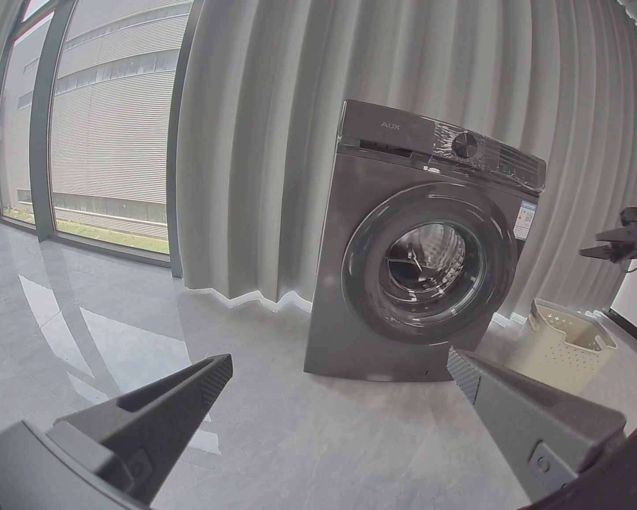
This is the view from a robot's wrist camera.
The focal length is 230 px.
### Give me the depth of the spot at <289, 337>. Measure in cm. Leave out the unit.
94.0

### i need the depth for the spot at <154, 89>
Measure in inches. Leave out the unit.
35.7

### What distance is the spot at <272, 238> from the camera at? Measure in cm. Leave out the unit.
98.1

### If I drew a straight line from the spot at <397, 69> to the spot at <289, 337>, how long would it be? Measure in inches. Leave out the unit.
46.7

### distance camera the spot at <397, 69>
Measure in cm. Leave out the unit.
70.8

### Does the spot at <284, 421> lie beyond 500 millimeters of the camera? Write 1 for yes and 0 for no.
1

